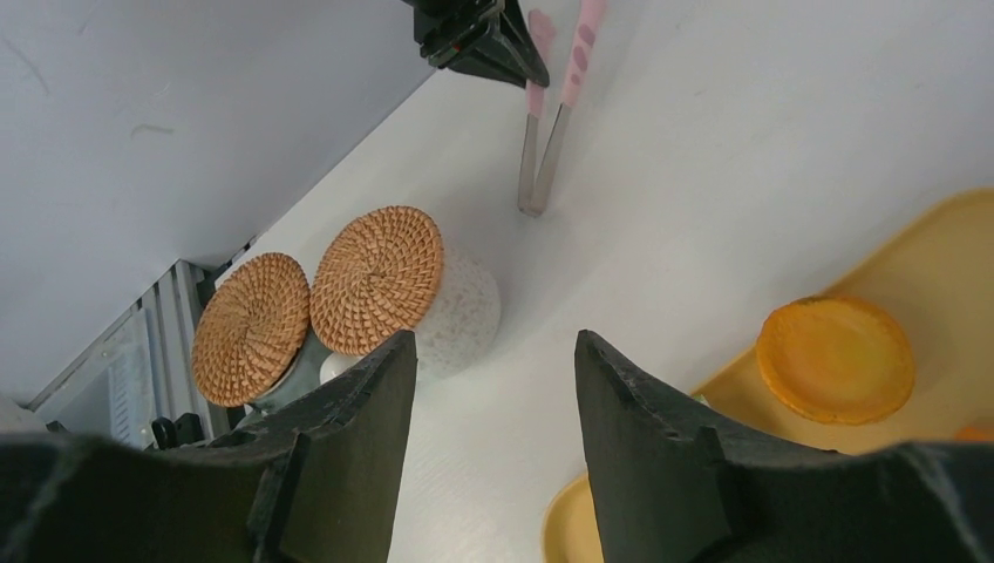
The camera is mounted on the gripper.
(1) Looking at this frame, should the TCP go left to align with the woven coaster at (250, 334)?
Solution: yes
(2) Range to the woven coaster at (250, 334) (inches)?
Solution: 13.1 inches
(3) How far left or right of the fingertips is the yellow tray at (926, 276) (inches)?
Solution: right: 8.5 inches
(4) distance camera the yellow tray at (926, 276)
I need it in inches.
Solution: 9.9 inches
